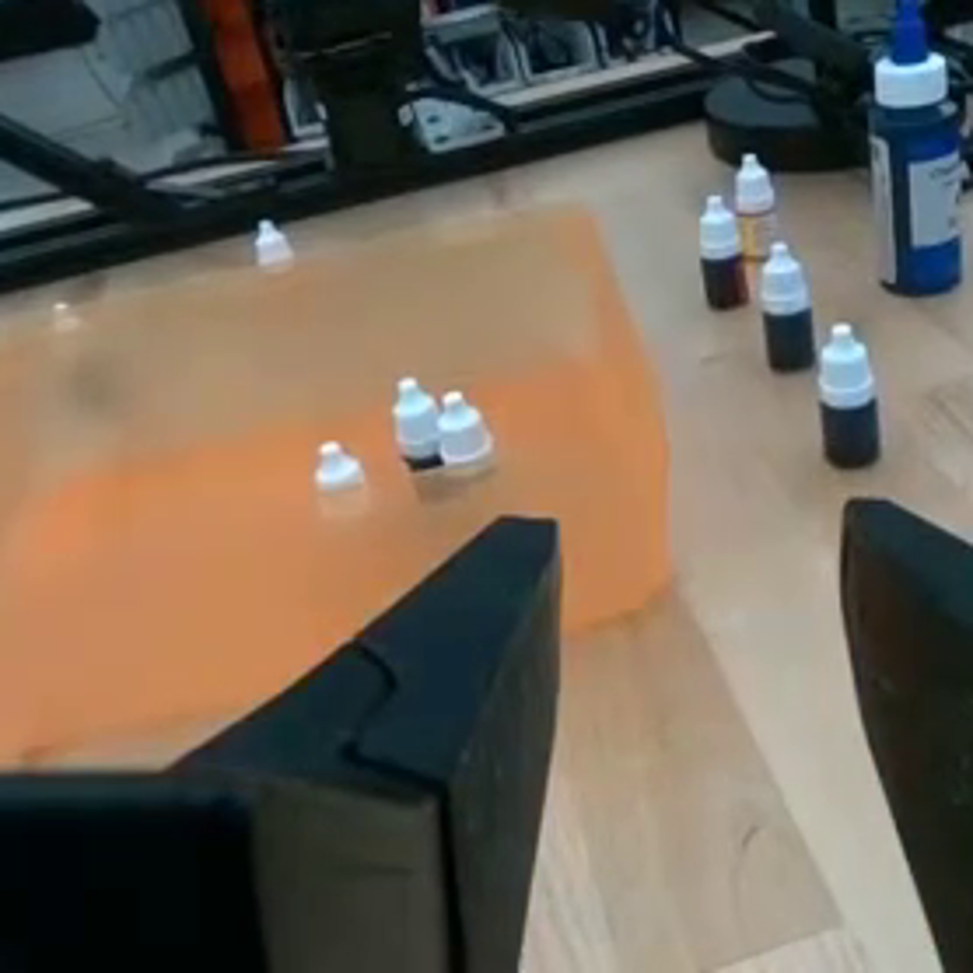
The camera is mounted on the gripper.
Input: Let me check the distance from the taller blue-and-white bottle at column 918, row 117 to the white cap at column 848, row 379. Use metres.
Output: My estimate is 0.130 m.
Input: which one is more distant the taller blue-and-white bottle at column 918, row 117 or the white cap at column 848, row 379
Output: That's the taller blue-and-white bottle.
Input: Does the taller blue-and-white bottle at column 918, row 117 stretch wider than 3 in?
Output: No.
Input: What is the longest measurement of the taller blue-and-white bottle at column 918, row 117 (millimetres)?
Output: 114 mm.
